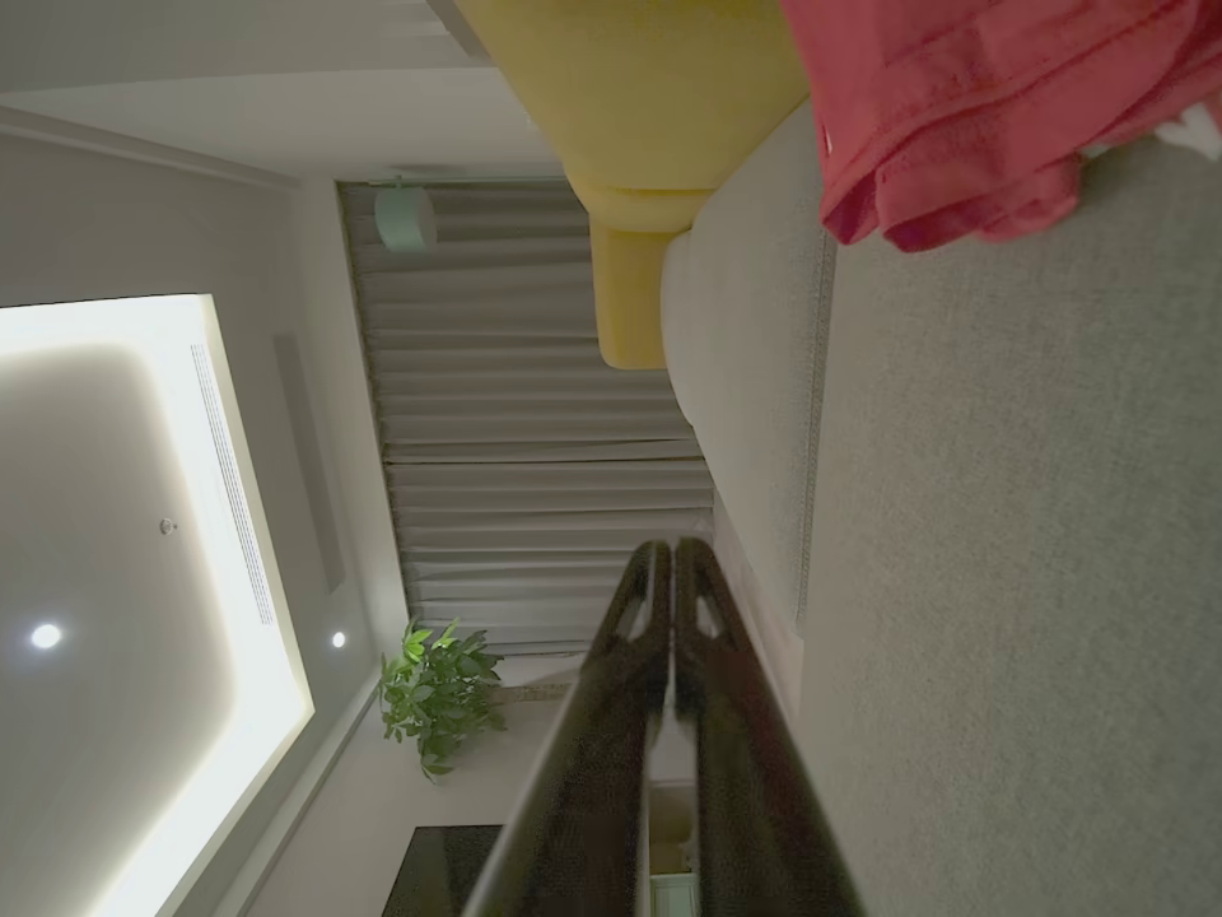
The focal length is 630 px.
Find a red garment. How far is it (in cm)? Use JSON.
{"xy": [968, 87], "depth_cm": 14.2}
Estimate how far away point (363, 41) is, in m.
1.495
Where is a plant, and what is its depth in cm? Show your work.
Pixel: (437, 685)
Opposite edges: (381, 704), (490, 697)
Size in pixels = sqrt((490 - 381)^2 + (704 - 697)^2) = 109 px
Physical size ≈ 57.5 cm
Depth = focal length * physical size / size in pixels = 630 * 57.5 / 109 = 332.3 cm
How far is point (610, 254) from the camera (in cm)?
268.7
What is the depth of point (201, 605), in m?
2.607
